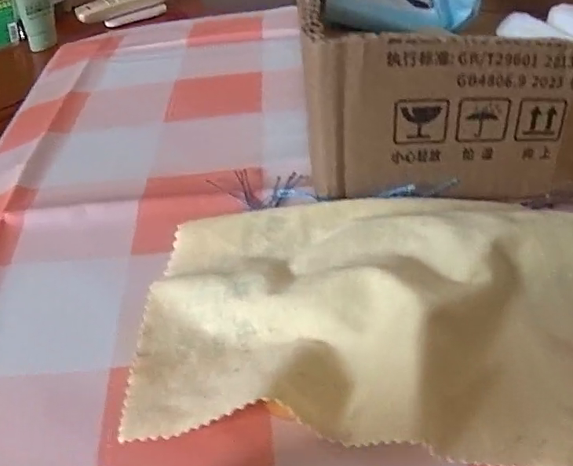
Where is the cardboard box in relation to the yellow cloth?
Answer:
The cardboard box is just behind the yellow cloth on the table.
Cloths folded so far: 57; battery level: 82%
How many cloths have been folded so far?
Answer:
57 cloths
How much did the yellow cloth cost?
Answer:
Can't tell from the photo.
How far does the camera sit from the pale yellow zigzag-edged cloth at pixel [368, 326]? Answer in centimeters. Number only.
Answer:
16.8
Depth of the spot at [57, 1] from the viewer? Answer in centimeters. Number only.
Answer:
70.1
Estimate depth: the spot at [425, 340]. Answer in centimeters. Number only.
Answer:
16.1
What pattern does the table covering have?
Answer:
It has a checked pattern in red, pink and white.
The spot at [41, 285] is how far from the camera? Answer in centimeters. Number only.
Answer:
22.4
